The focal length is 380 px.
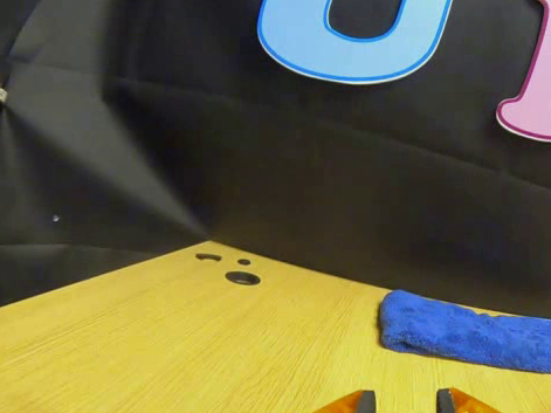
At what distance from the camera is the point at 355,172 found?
0.567m

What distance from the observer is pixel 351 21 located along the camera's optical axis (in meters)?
0.501

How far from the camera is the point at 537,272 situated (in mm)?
482

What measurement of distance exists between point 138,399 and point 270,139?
1.542ft

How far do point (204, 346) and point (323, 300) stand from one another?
0.775 ft

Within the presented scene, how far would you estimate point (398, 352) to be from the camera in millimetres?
386

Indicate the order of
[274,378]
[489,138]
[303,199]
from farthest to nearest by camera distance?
[303,199]
[489,138]
[274,378]

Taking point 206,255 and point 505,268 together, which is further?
point 206,255

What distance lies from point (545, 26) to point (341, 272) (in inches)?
22.66

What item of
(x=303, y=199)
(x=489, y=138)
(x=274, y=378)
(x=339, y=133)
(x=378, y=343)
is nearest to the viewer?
(x=274, y=378)

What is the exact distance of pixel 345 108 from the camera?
0.546m

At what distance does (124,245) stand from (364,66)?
1.820ft

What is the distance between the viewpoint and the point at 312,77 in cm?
54.8

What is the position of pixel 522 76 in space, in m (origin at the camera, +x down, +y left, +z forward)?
(-0.231, -0.345, 0.435)

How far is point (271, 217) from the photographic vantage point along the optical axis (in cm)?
64.7

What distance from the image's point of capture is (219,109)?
0.610 m

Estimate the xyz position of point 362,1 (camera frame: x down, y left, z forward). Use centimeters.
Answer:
(-35.9, -10.2, 49.0)

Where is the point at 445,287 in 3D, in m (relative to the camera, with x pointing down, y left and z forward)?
(0.152, -0.272, 0.551)

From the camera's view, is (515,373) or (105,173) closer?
(515,373)

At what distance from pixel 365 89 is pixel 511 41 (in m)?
0.243

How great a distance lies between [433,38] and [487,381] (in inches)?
21.11

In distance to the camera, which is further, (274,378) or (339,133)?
(339,133)

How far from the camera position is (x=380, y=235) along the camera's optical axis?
57.7 cm
